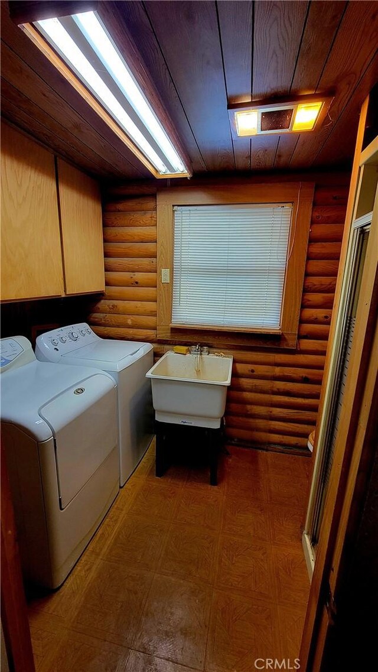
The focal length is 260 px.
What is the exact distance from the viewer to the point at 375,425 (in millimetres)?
547

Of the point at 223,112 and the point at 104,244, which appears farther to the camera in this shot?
the point at 104,244

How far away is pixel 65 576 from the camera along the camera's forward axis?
1.37 m

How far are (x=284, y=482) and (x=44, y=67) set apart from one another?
2.81 m

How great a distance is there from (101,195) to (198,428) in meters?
2.17

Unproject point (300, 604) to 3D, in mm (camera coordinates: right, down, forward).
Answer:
(556, 1336, 1280)

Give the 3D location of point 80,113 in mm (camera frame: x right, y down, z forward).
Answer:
(-536, -1101, 1273)

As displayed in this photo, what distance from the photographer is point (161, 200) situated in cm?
223

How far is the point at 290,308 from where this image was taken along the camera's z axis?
2.18 meters

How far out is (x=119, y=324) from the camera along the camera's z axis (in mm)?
2539

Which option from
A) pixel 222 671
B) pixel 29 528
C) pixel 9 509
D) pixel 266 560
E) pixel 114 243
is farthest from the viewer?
pixel 114 243

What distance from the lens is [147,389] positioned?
229 cm

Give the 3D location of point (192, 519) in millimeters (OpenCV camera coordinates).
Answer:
(26, 1225, 1724)

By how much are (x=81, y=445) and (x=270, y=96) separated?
1923 millimetres

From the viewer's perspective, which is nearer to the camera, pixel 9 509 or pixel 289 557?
pixel 9 509

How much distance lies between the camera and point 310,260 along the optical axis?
2105 millimetres

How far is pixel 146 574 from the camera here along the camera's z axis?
1.40m

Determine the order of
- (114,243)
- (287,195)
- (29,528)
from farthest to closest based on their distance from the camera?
1. (114,243)
2. (287,195)
3. (29,528)

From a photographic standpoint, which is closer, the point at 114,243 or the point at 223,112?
the point at 223,112

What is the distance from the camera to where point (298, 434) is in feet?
7.91

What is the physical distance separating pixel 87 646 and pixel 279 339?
2.13 meters

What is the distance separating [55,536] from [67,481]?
0.26m

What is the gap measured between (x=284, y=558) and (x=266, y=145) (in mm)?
2471
